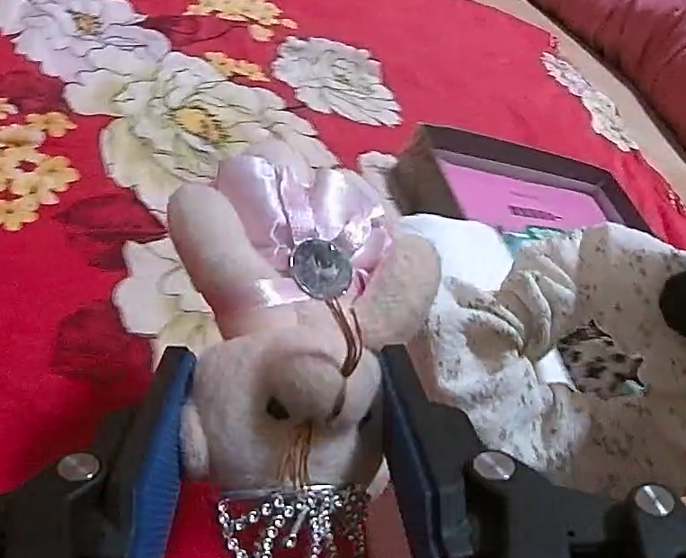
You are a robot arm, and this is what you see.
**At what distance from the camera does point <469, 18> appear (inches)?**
25.6 inches

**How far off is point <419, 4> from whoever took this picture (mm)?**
604 millimeters

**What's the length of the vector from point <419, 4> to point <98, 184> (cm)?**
49.9 centimeters

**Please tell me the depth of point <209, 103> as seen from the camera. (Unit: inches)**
13.5 inches

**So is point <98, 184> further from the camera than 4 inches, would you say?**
yes

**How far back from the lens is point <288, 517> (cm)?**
10.0 centimeters

